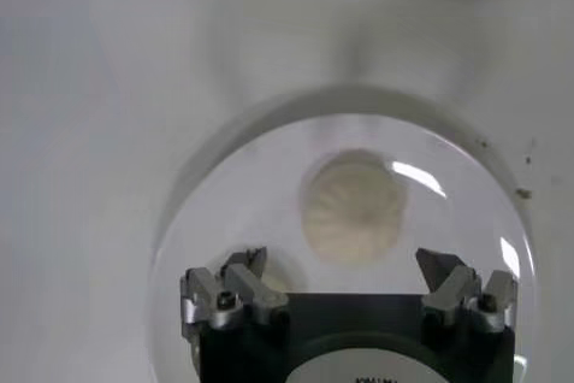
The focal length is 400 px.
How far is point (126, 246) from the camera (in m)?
0.315
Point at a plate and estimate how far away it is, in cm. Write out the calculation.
Location: (241, 211)
Edges: (159, 249), (529, 247)
Span in pixels = √((529 − 159)² + (249 − 247)²) = 370 px
True span ≈ 29.4 cm
Depth = focal length × true span ÷ span in pixels = 400 × 29.4 ÷ 370 = 31.8 cm
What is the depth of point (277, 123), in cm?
32.3
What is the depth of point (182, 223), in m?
0.292
